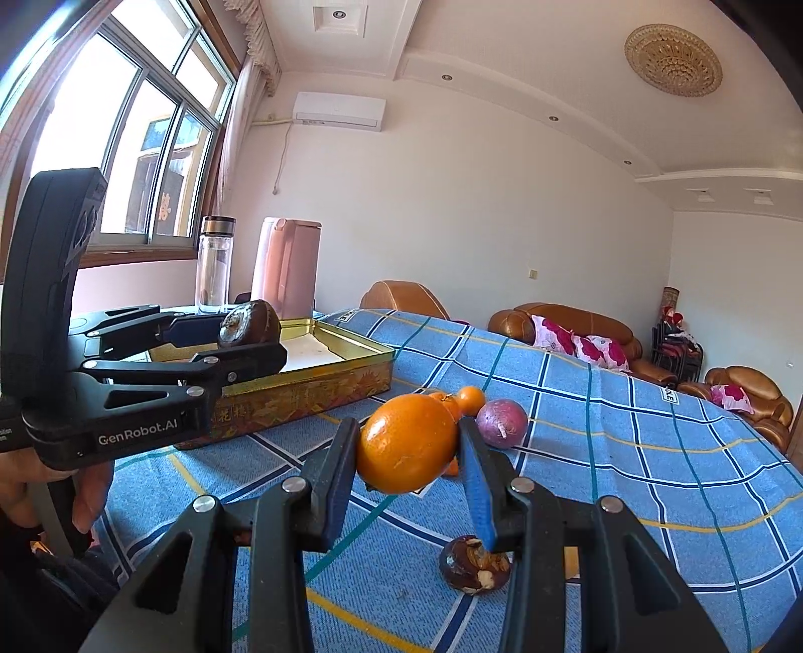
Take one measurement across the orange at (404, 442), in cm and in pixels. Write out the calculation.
Actual span ≈ 3.3 cm
Endpoints: (381, 406), (429, 482)
Span in pixels = √((429 − 381)² + (482 − 406)²) = 90 px
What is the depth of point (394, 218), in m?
2.504
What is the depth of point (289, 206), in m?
2.318
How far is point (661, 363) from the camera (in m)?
2.794
